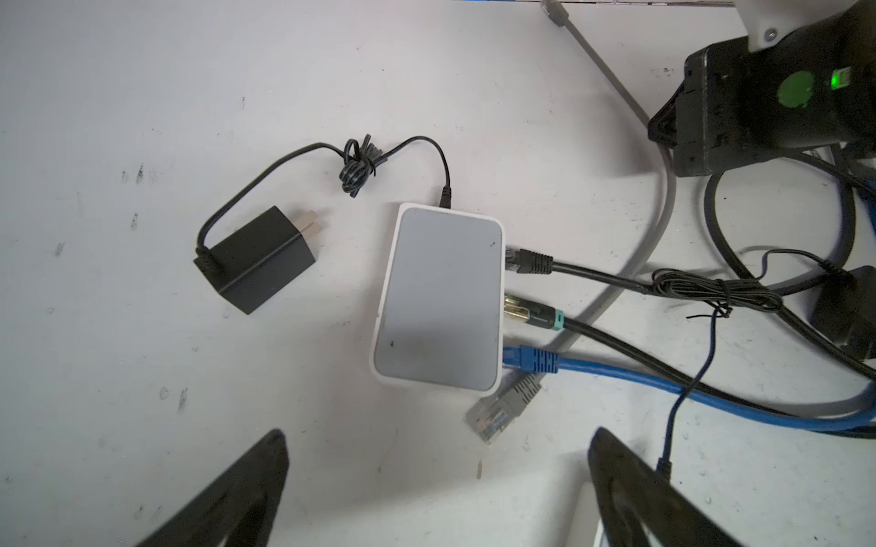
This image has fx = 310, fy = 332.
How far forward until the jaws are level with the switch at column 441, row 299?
That'd be 86 mm.
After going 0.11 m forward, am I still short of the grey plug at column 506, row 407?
no
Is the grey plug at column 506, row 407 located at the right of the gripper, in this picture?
yes
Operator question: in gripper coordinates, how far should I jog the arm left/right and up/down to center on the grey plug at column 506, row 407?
Shift 41 mm to the right and 57 mm down.
